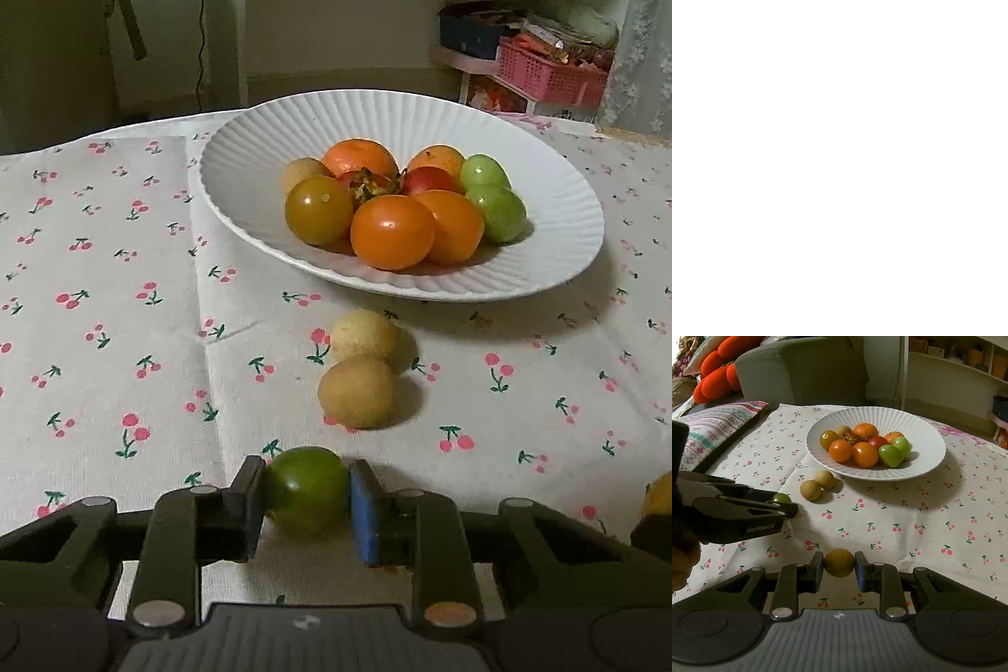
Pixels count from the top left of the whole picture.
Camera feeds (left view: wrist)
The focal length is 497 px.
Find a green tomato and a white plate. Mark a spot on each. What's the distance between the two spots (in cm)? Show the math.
Green tomato: at (307, 497), depth: about 13.7 cm
White plate: at (553, 168), depth: about 24.8 cm
Difference in the image plane: about 20.7 cm
Depth difference = 24.8 - 13.7 = 11.1 cm
Straight-line distance = sqrt(difference in the image plane^2 + depth difference^2) = sqrt(20.7^2 + 11.1^2) = 23.5 cm
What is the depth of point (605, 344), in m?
0.212
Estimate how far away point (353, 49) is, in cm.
112.2
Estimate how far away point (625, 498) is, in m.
0.159
